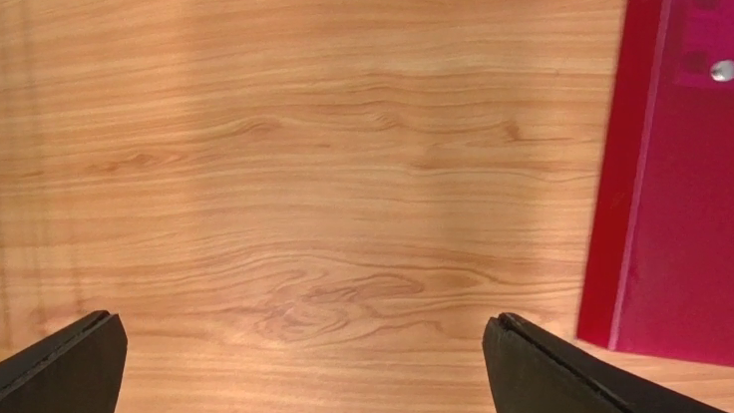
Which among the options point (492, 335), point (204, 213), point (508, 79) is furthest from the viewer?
point (204, 213)

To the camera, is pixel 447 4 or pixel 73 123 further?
pixel 73 123

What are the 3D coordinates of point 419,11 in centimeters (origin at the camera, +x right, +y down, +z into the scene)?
(2.2, -8.4, 28.6)

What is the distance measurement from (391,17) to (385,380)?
0.532ft

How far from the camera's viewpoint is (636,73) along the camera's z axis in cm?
26.6

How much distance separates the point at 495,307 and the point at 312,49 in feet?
0.46

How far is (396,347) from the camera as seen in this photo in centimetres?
29.3

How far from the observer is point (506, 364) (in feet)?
0.44

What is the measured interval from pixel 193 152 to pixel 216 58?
4.6 centimetres

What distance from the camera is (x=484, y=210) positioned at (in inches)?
11.18

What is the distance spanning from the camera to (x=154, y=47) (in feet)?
1.01

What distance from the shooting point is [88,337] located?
0.12 metres

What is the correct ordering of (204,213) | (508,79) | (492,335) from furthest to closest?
(204,213)
(508,79)
(492,335)

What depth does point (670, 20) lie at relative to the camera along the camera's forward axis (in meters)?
0.26

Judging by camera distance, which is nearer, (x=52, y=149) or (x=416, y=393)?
(x=416, y=393)

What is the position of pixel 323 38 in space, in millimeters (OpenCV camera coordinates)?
(-20, -75, 293)

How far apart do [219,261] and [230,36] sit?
4.20 inches

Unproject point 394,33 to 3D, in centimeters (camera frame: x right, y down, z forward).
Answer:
(1.1, -7.5, 28.8)

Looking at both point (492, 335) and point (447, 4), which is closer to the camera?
point (492, 335)

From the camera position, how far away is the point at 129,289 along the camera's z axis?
0.32m

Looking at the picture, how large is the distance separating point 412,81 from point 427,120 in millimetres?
18

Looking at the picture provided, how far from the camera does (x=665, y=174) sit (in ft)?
0.85

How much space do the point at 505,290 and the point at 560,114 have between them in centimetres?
7.7
